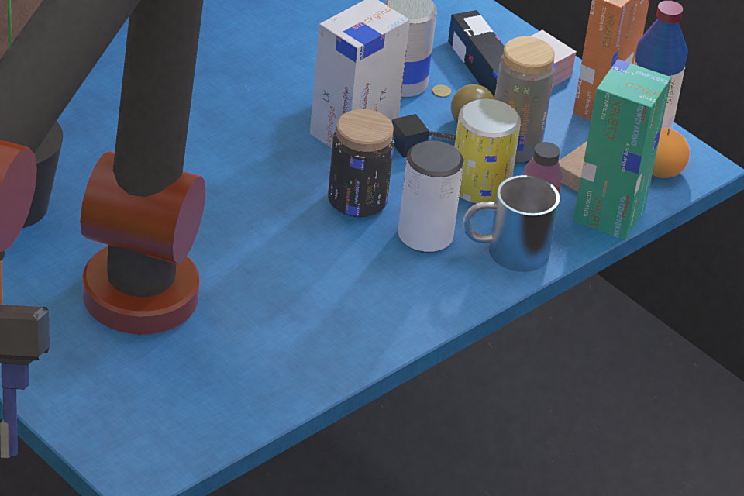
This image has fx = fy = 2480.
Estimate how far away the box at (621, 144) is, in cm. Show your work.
Real size ≈ 21.1 cm
Edges: (604, 231), (637, 66)
Size in the image = √((637 - 604)² + (231 - 66)²) = 168 px
Depth = focal length · real size / size in the image = 2480 · 21.1 / 168 = 311.5 cm
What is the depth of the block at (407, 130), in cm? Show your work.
Real size ≈ 4.1 cm
Edges: (394, 141), (421, 121)
Size in the image = √((421 - 394)² + (141 - 121)²) = 34 px
Depth = focal length · real size / size in the image = 2480 · 4.1 / 34 = 299.1 cm
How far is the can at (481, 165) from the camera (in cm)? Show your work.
Real size ≈ 12.5 cm
Edges: (476, 202), (492, 99)
Size in the image = √((492 - 476)² + (202 - 99)²) = 104 px
Depth = focal length · real size / size in the image = 2480 · 12.5 / 104 = 298.1 cm
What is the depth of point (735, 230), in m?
3.590
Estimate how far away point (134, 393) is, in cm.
270.2
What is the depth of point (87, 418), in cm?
266.7
